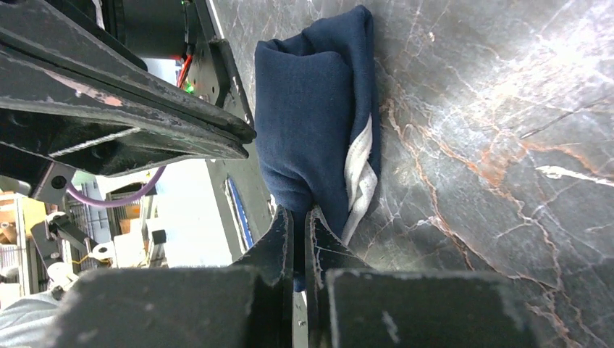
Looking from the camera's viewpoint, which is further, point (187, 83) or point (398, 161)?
point (187, 83)

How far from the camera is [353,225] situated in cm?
14.1

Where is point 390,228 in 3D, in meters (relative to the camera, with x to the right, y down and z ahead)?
(0.036, 0.022, 0.132)

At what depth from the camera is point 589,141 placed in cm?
7.5

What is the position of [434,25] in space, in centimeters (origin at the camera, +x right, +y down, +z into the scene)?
(4.3, -5.0, 10.4)

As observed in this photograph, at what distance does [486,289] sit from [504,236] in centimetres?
7.4

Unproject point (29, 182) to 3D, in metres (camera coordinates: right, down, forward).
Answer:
(-0.117, 0.003, 0.131)

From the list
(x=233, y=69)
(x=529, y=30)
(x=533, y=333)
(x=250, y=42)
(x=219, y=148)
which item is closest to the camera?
(x=533, y=333)

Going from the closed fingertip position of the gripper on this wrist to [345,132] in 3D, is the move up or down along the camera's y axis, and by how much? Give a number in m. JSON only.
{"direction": "up", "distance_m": 0.034}

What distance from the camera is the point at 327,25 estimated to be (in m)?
0.129

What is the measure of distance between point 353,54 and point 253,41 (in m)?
0.116

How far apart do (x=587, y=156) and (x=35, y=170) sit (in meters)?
0.193

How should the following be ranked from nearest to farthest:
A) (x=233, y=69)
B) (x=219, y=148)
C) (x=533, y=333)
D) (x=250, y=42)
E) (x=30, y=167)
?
(x=533, y=333) → (x=219, y=148) → (x=30, y=167) → (x=250, y=42) → (x=233, y=69)

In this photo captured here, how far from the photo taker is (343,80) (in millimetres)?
122

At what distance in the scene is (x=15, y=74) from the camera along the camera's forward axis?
0.087m

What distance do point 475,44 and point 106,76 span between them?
113mm

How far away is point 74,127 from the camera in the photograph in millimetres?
119

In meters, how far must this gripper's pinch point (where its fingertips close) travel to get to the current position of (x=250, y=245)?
0.126

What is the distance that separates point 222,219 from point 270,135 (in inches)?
7.95

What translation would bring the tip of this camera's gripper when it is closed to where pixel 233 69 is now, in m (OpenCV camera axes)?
(-0.056, -0.102, 0.101)

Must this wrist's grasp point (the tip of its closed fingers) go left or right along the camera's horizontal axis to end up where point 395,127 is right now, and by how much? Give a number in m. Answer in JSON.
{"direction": "right", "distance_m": 0.037}

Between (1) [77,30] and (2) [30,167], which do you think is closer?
(1) [77,30]

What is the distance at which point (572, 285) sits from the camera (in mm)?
82

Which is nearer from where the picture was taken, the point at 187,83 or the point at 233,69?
the point at 233,69

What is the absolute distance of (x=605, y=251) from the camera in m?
0.075

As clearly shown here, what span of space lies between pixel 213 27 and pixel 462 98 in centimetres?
24.3

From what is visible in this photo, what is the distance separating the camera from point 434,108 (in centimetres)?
10.8
